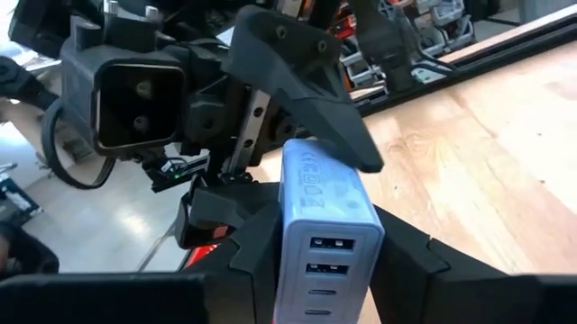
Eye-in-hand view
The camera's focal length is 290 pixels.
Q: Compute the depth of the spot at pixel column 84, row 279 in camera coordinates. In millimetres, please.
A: 35 millimetres
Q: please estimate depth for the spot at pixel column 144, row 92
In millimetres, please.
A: 133 millimetres
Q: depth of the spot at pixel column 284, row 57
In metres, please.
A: 0.125 metres
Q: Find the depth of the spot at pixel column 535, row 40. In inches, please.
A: 18.8 inches
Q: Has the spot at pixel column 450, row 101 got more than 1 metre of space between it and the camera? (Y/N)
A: N
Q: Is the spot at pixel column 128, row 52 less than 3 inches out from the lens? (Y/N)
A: N
